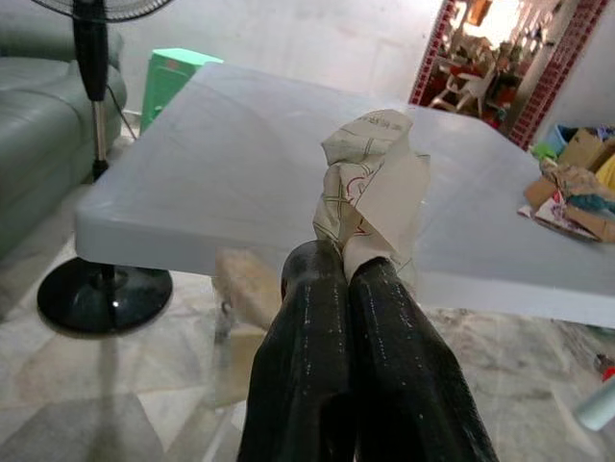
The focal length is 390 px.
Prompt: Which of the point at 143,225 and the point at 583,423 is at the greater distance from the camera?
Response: The more distant is the point at 583,423.

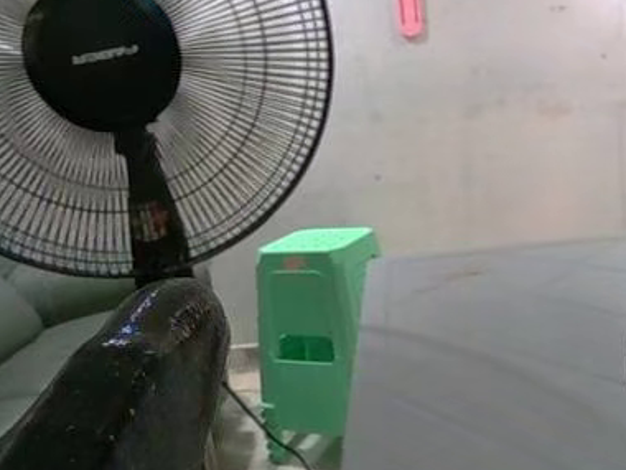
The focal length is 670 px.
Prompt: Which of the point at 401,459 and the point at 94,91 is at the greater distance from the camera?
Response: The more distant is the point at 94,91.

